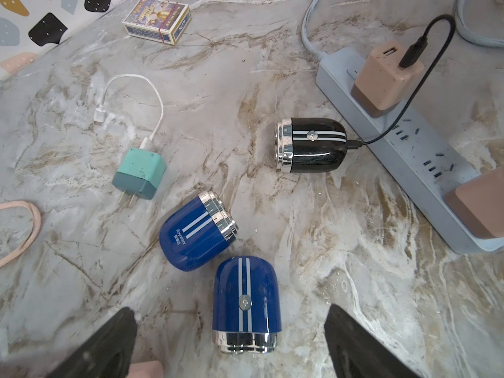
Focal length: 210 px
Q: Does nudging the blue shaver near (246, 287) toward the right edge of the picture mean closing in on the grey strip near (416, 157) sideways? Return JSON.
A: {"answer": "yes"}
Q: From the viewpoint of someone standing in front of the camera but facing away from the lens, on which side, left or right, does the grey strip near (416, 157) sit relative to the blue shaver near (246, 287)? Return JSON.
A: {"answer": "right"}
